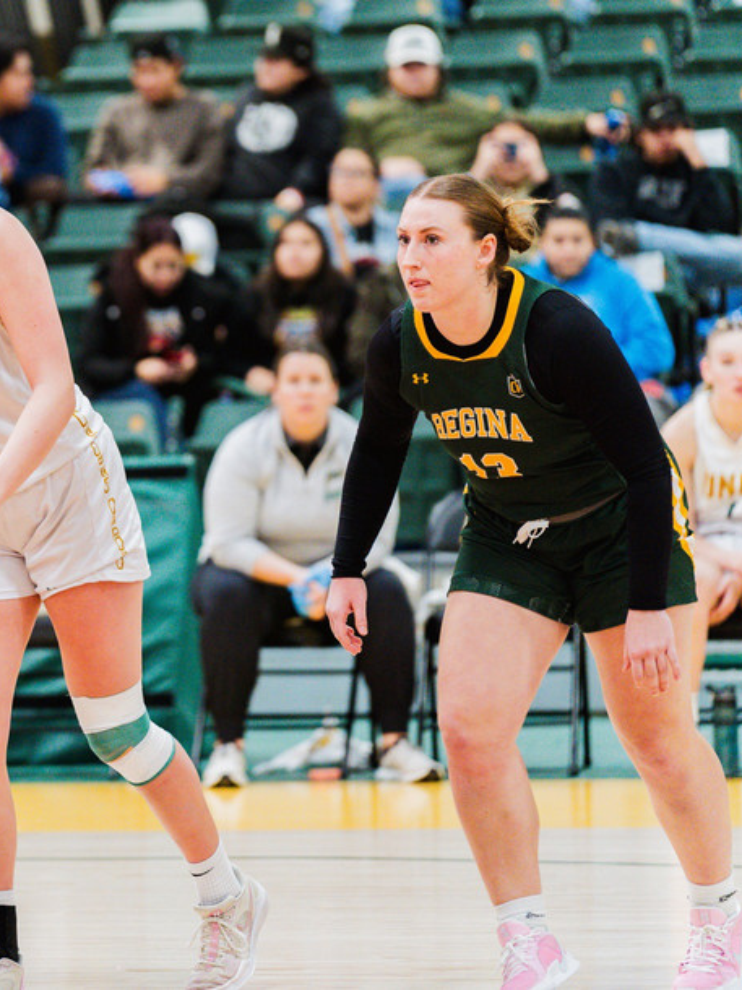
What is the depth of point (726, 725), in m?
12.193
